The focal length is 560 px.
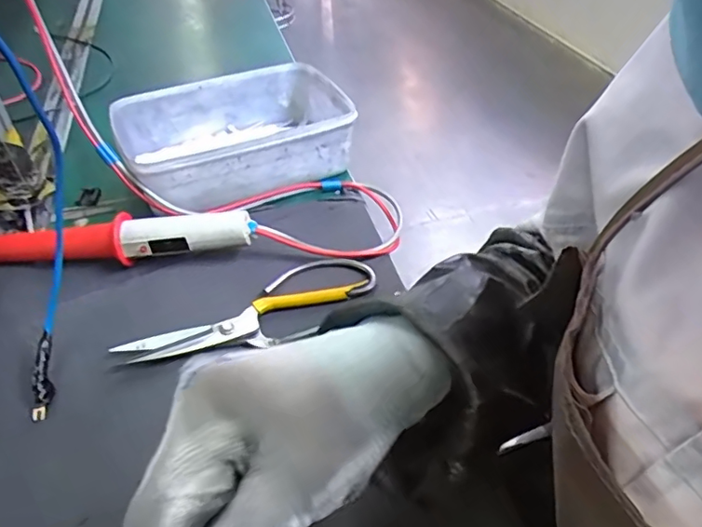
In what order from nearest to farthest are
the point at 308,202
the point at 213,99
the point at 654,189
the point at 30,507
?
the point at 654,189 < the point at 30,507 < the point at 308,202 < the point at 213,99

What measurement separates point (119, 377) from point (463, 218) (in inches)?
54.82

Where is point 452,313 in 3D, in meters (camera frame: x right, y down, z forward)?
(0.045, 0.022, 0.251)

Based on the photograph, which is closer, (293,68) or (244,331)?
(244,331)

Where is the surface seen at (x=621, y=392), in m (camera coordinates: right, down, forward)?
(0.095, 0.045, 0.198)

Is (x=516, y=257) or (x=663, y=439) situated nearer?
(x=663, y=439)

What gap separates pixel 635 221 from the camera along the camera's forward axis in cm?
21.4

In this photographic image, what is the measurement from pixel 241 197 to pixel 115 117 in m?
0.163

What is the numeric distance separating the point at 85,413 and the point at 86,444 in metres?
0.023

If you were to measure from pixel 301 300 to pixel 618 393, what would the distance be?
278mm

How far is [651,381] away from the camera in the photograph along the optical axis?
186 millimetres

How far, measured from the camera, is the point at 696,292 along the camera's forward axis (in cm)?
19.4

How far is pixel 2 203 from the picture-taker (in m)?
0.500

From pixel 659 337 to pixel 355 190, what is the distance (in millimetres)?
395

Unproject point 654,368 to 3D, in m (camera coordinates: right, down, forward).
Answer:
(0.101, 0.035, 0.187)

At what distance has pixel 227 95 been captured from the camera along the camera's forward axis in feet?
2.046

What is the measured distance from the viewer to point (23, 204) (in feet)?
1.679

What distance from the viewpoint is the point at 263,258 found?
0.480m

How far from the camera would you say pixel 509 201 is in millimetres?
1743

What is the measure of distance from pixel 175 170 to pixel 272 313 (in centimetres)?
16.2

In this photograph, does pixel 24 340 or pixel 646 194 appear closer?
pixel 646 194

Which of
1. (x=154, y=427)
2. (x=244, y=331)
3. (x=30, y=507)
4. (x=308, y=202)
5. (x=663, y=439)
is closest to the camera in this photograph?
(x=663, y=439)

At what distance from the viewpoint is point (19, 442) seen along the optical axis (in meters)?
0.360
